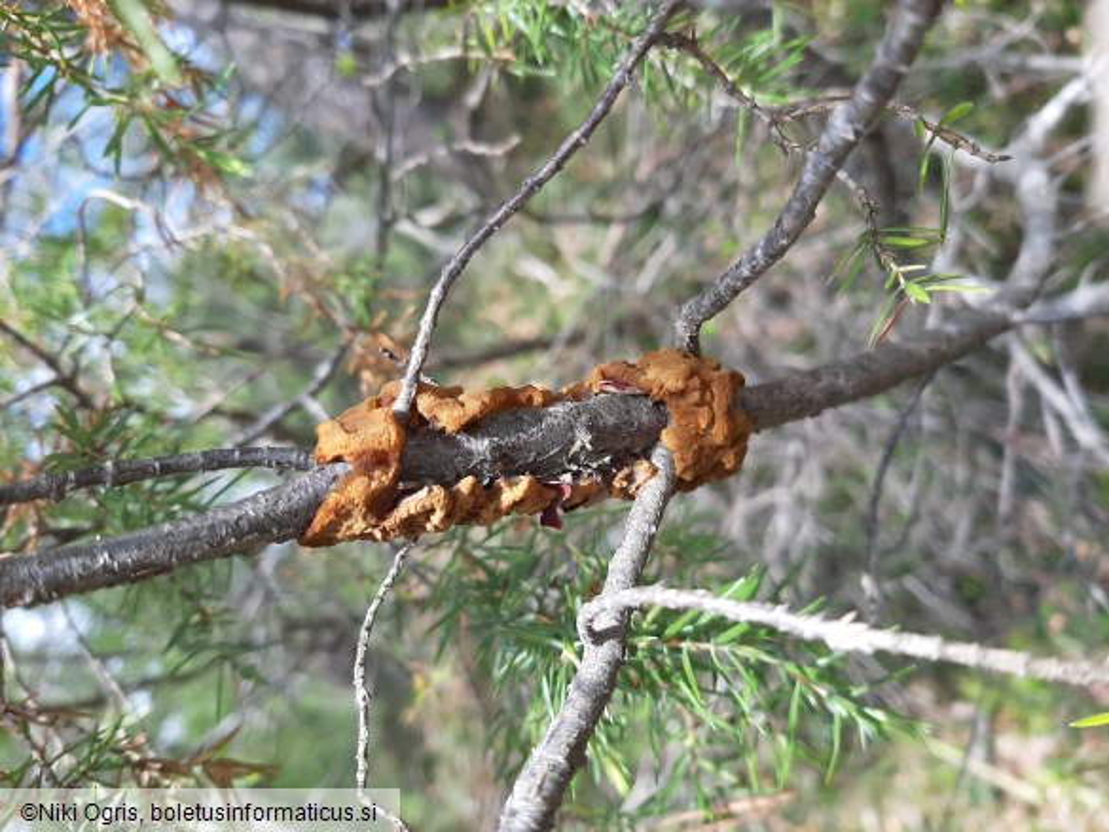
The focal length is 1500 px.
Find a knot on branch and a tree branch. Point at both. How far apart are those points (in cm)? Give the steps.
Knot on branch: at (501, 497), depth ≈ 31.0 cm
Tree branch: at (486, 459), depth ≈ 30.9 cm
Difference across the image ≈ 0.8 cm
Depth difference = 31.0 − 30.9 = 0.1 cm
Straight-line distance = √(difference across the image² + depth difference²) = √(0.8² + 0.1²) = 0.8 cm
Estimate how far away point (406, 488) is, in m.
0.30
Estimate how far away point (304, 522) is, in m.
0.29
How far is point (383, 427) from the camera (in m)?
0.30
